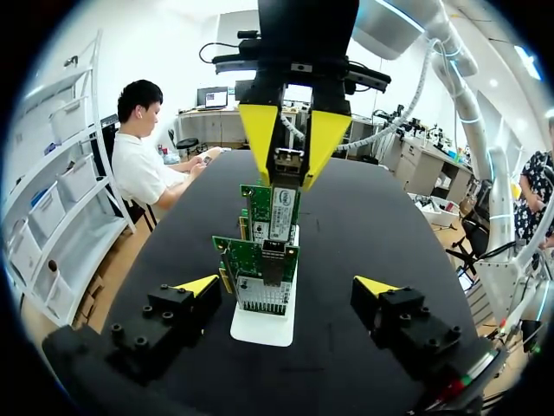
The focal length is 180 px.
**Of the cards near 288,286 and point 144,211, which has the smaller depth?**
the cards near 288,286

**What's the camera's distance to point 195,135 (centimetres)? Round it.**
269cm

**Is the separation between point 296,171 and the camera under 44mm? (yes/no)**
no

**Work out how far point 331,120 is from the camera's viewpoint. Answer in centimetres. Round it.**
9cm

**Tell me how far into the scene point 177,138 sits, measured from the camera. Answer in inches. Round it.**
88in

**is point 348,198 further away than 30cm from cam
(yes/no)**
yes

